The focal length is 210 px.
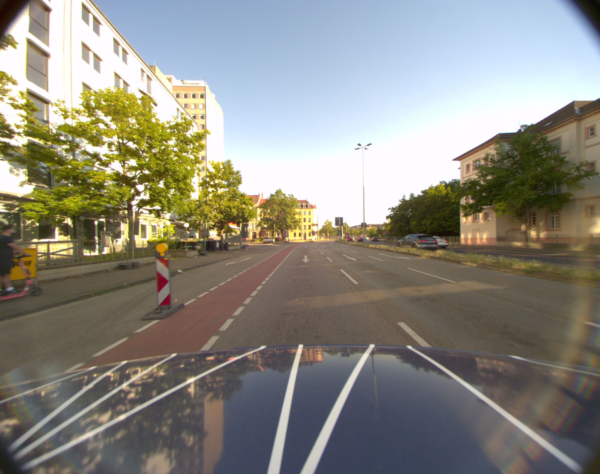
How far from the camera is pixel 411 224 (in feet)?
141

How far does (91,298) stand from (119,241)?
1417 cm

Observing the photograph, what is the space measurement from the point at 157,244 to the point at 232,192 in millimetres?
10597

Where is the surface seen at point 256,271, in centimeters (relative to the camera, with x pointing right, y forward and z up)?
(-224, 1058, -161)

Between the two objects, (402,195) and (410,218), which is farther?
(402,195)

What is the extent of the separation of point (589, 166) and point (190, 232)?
44.4 metres

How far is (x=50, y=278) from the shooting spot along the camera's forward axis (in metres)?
7.75

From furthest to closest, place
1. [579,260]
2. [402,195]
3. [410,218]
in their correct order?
1. [402,195]
2. [410,218]
3. [579,260]

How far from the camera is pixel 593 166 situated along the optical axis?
20148 millimetres

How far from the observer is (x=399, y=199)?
54.9m

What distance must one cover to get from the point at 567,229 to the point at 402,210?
2649 cm

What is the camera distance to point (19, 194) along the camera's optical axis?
36.4ft

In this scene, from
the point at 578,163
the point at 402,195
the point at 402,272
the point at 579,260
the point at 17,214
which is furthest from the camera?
the point at 402,195

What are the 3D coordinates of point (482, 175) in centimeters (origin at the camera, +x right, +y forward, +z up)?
(1964, 2276, 694)

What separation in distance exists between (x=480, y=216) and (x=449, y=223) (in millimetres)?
8084

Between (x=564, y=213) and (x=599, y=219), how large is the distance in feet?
8.20

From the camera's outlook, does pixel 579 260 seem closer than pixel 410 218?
Yes

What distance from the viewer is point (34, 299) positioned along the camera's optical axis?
587 cm

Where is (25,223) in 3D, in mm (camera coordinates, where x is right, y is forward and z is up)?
(-14831, 11314, 840)

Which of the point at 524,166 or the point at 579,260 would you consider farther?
the point at 524,166

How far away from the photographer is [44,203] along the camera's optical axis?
34.8ft

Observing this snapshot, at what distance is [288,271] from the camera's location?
1026cm

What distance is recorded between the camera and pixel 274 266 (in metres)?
12.4
